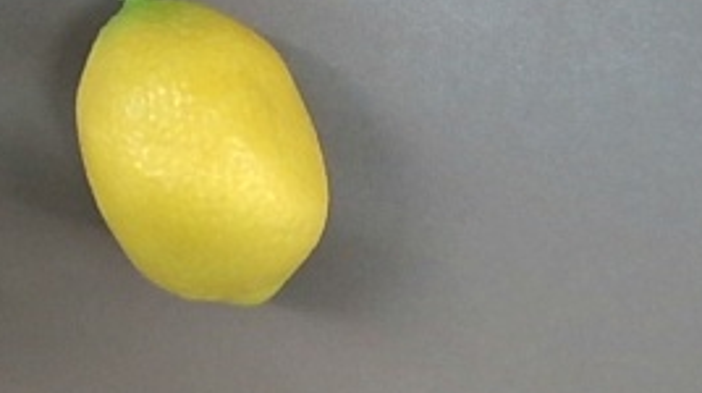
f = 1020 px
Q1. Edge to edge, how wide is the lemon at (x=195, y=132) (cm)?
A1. Close to 7.4 cm.

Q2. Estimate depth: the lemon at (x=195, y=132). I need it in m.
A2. I'd estimate 0.257 m.

